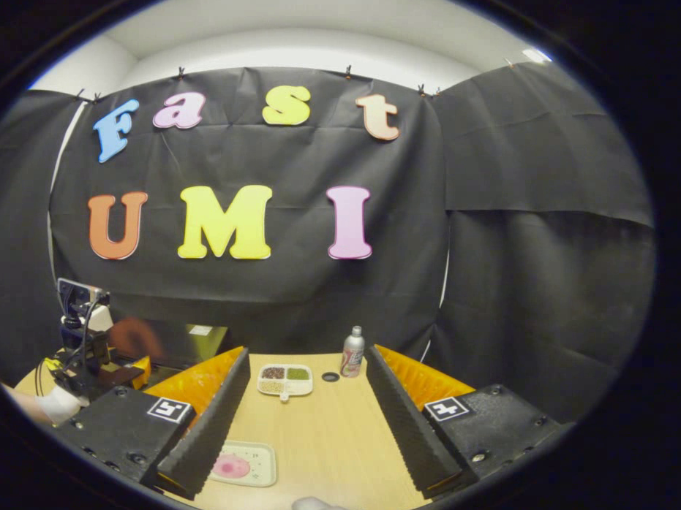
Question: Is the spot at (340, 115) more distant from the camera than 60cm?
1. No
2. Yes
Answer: 2

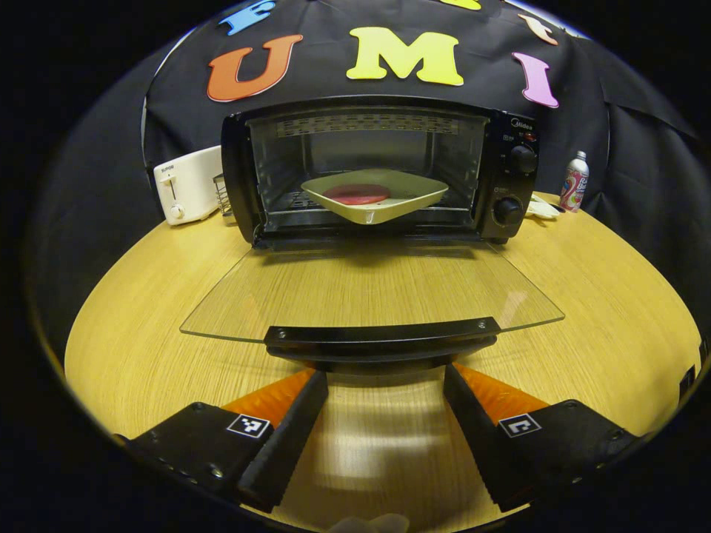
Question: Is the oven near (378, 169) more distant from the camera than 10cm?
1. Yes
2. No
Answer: 1

